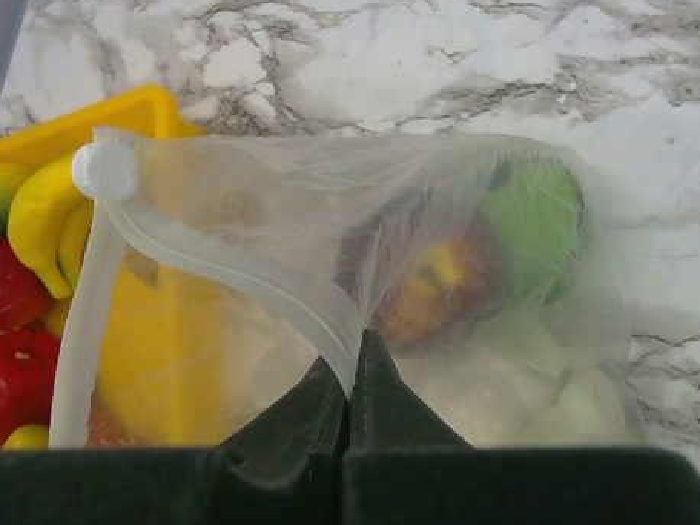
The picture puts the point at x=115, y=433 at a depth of 45.9 cm.
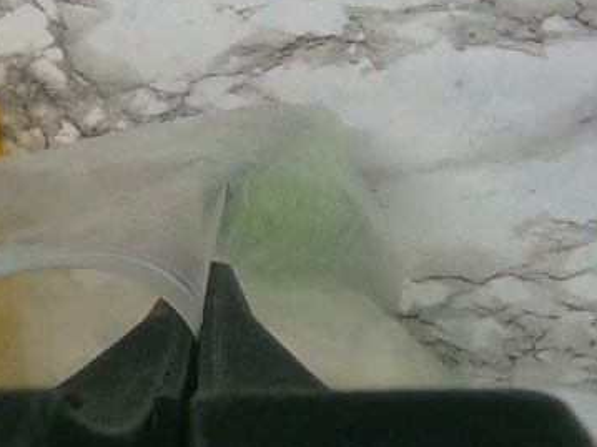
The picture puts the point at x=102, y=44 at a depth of 43.9 cm.
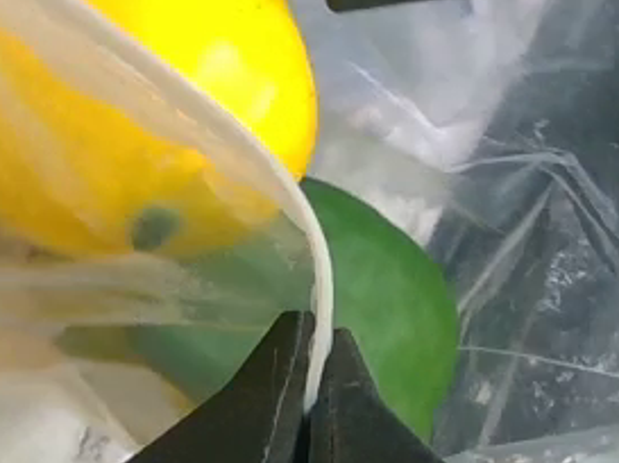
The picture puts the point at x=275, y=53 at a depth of 14.0 cm.
